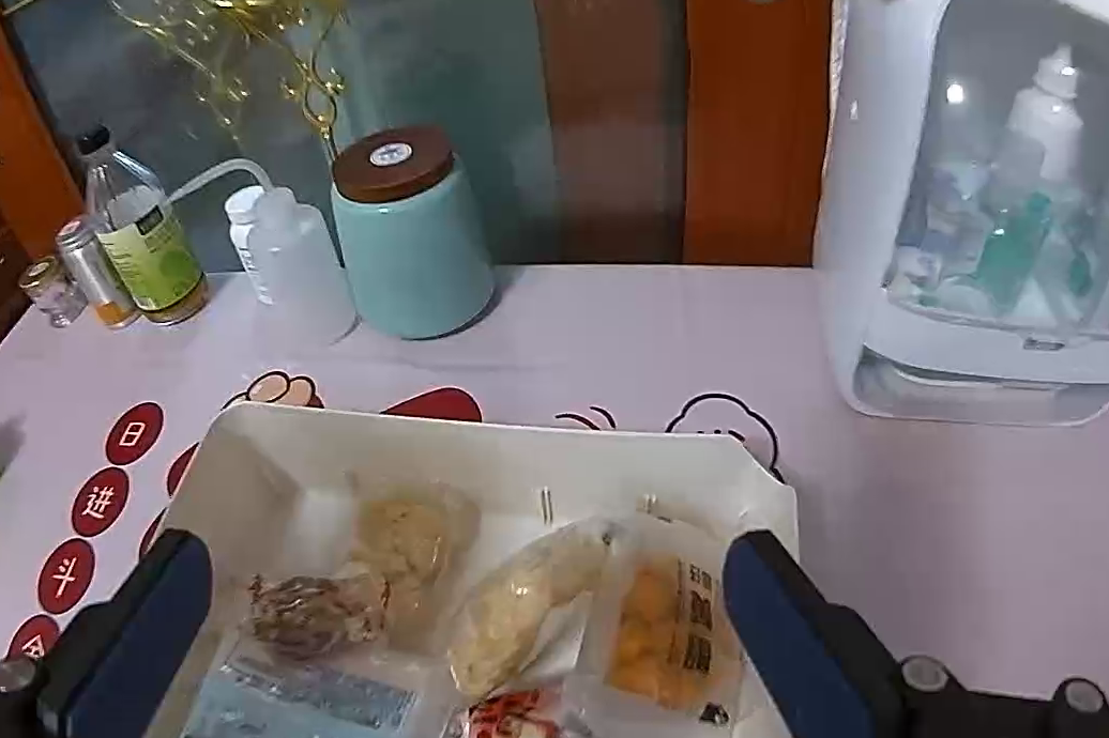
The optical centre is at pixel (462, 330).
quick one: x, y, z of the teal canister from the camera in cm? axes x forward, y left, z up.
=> (43.2, 3.9, 8.1)
